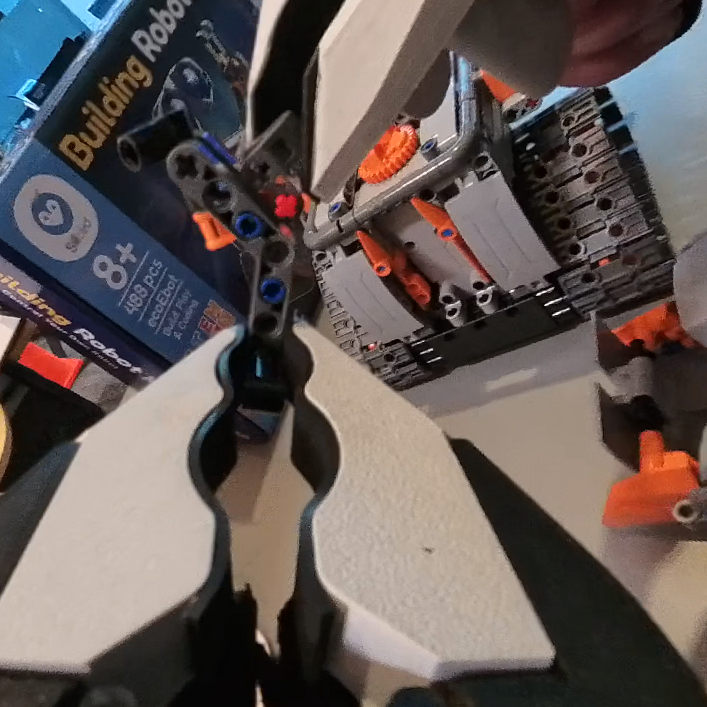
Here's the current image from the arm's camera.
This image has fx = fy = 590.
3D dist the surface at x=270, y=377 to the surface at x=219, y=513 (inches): 2.0
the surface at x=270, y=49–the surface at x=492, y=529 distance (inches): 4.4
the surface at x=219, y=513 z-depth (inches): 3.1
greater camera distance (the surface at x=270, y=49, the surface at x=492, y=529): surface at x=270, y=49
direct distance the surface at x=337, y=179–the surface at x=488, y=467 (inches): 2.5
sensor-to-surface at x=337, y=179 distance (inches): 4.7
